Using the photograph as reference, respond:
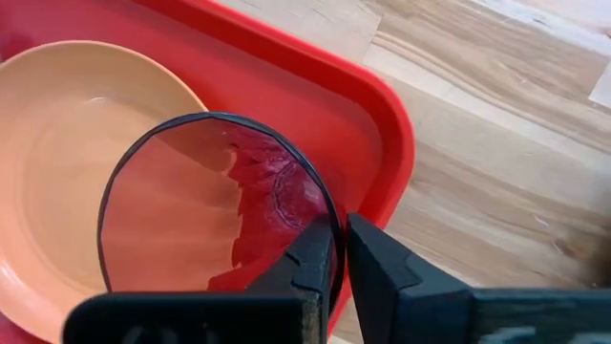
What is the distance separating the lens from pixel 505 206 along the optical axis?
0.252 metres

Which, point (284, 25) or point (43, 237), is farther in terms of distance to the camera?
point (43, 237)

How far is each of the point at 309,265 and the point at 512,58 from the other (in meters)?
0.257

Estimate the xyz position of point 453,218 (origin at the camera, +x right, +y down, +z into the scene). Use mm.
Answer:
(119, 38, 257)

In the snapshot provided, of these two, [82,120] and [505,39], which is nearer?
[505,39]

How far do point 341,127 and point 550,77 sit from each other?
165 mm

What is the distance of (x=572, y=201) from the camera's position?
9.68 inches

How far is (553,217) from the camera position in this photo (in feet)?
0.816

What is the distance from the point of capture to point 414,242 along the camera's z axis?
0.859 feet

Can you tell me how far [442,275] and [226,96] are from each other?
0.240 meters

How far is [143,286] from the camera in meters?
0.107

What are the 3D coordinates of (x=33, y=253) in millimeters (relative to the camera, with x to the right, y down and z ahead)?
(-260, 76, 290)

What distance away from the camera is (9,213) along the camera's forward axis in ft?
0.934

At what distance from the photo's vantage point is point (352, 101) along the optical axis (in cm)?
25.5

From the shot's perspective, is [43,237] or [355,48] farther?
[43,237]

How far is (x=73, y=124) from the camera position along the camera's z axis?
275 mm

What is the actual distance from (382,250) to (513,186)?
22.6 centimetres
